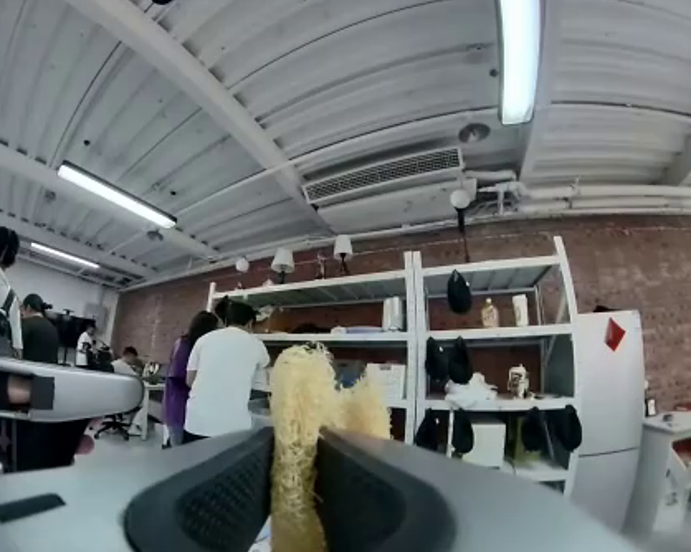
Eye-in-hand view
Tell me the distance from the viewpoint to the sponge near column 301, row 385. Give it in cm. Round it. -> about 9 centimeters
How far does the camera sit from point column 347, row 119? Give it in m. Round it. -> about 1.72 meters
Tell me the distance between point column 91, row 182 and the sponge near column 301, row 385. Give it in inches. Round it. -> about 97 inches
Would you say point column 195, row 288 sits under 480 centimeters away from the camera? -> yep
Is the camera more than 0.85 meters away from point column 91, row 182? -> yep
